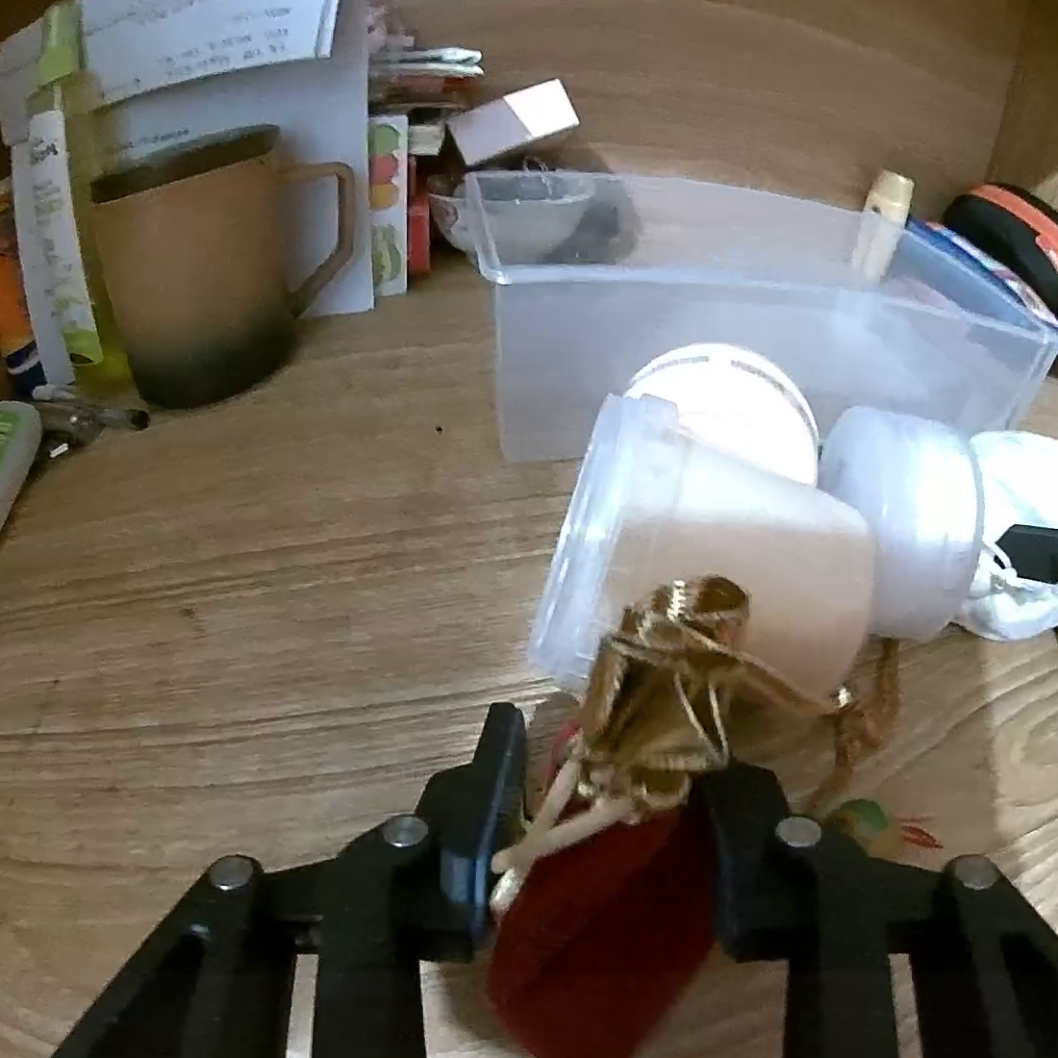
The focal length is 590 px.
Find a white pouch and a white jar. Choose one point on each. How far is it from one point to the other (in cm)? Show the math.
White pouch: at (1040, 480), depth ≈ 14.9 cm
White jar: at (730, 393), depth ≈ 14.0 cm
Difference in the image plane ≈ 10.9 cm
Depth difference = 14.9 − 14.0 = 0.9 cm
Straight-line distance = √(difference in the image plane² + depth difference²) = √(10.9² + 0.9²) = 10.9 cm
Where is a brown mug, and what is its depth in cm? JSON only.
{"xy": [190, 224], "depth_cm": 15.2}
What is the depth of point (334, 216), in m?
0.225
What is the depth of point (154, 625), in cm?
14.0
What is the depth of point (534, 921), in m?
0.086
